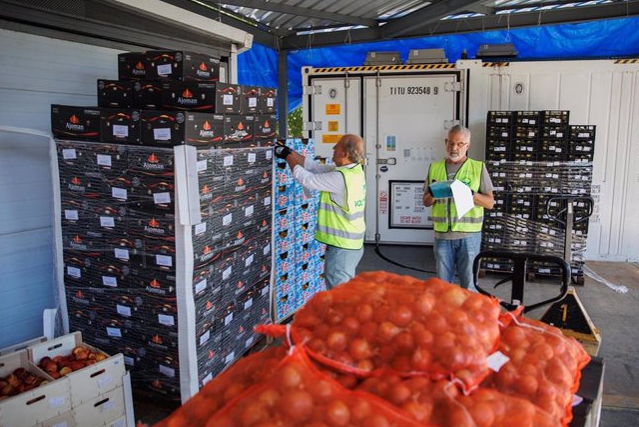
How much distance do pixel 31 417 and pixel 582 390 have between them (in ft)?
9.45

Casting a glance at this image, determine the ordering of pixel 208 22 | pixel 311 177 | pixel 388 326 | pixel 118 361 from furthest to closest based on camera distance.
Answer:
pixel 208 22 > pixel 311 177 > pixel 118 361 > pixel 388 326

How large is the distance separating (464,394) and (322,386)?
447 millimetres

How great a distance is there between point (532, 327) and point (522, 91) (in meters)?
6.97

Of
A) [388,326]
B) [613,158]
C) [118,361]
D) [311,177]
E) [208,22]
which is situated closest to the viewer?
[388,326]

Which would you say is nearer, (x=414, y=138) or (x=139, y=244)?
(x=139, y=244)

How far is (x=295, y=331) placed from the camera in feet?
6.17

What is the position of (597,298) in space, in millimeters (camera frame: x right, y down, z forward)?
(3721, 1135, 6872)

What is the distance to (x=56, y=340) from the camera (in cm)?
370

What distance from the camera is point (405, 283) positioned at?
221cm

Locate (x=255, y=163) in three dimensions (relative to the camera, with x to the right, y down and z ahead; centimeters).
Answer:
(-59, -45, 471)

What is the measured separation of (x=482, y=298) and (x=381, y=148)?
7.27 meters

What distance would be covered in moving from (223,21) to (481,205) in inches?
212

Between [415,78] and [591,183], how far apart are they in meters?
3.25

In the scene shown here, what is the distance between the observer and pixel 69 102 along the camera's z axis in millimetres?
4608

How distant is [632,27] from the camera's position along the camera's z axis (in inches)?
315

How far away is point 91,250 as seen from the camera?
4164 mm

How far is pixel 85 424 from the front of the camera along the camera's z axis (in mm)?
3311

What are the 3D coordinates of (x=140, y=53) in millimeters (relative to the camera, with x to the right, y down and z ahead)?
(-1435, -1280, 4148)

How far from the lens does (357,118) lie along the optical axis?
9117 millimetres

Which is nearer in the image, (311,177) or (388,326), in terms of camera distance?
(388,326)

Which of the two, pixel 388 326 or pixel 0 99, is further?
pixel 0 99

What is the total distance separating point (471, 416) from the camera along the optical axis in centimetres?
153
